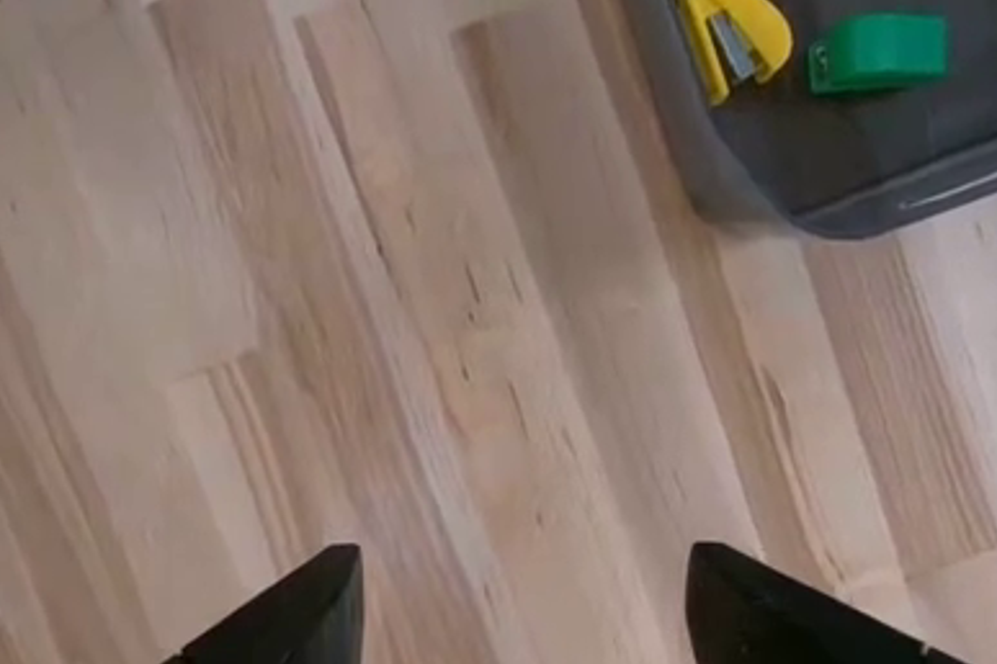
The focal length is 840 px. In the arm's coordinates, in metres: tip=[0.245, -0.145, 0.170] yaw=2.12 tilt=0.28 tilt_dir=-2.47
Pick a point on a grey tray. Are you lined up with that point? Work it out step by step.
Grey tray: at (856, 176)
Going straight down, the gripper lands at: (507, 445)
Error right in the picture ~ 0.115 m
Error up in the picture ~ 0.090 m
Picture right, in the arm's axes = (cos(yaw), sin(yaw)) = (cos(2.12), sin(2.12)) = (-0.522, 0.853)
Picture up, in the arm's axes = (-sin(yaw), cos(yaw)) = (-0.853, -0.522)
Move = error right * picture right + error up * picture up = 0.115 * (-0.522, 0.853) + 0.090 * (-0.853, -0.522) = (-0.137, 0.051) m
New position = tip + move = (0.245, -0.145) + (-0.137, 0.051) = (0.108, -0.094) m
Length of the move = sqrt((-0.137)**2 + 0.051**2) = 0.146 m
Lined up (within 0.02 m)? 0.146 >= 0.02, so no
